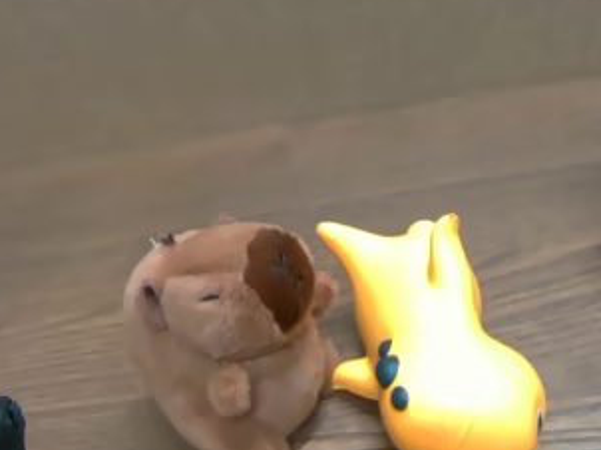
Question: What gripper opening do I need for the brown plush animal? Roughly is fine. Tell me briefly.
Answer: The brown plush animal: about 4 inches.

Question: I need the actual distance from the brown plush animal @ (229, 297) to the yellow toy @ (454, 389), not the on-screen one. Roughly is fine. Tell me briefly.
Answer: approx 4 inches

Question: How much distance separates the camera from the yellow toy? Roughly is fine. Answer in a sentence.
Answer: It's 9 inches away.

